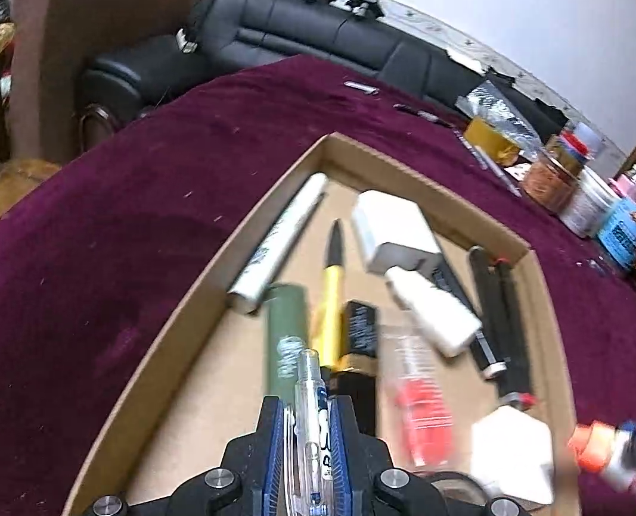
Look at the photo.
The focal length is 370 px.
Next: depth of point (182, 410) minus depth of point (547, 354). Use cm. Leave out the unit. -7.4
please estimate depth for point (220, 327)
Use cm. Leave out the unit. 16.1
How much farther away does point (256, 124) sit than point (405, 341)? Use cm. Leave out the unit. 12.9
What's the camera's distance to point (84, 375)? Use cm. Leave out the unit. 11.9
